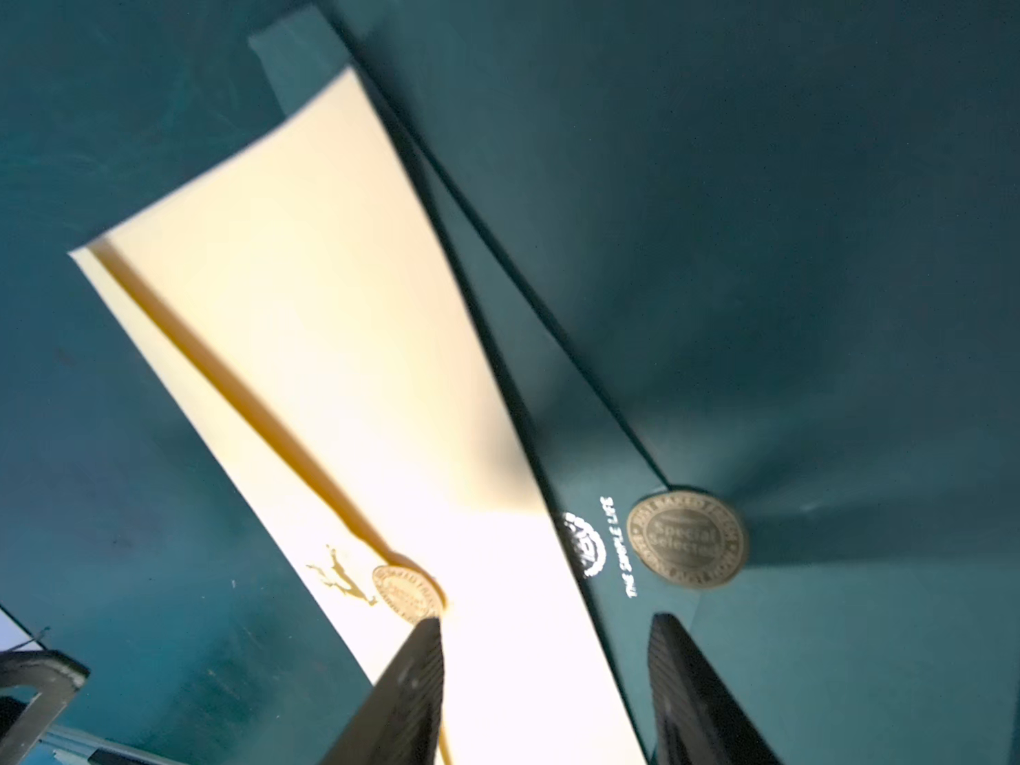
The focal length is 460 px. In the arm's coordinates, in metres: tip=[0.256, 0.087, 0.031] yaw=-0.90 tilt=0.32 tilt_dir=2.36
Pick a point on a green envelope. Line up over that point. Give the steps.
Green envelope: pixel (842, 679)
Going straight down, the gripper lands at: (569, 563)
Error right in the picture ~ 0.063 m
Error up in the picture ~ -0.014 m
Picture right, in the arm's axes = (cos(yaw), sin(yaw)) = (cos(-0.90), sin(-0.90)) = (0.622, -0.783)
Picture up, in the arm's axes = (-sin(yaw), cos(yaw)) = (0.783, 0.622)
Move = error right * picture right + error up * picture up = 0.063 * (0.622, -0.783) + (-0.014) * (0.783, 0.622) = (0.028, -0.058) m
Goal = tip + move = (0.256, 0.087) + (0.028, -0.058) = (0.284, 0.029) m
Length of the move = sqrt(0.028**2 + (-0.058)**2) = 0.064 m
Lined up to begin with (within 0.02 m)? 0.064 >= 0.02, so no
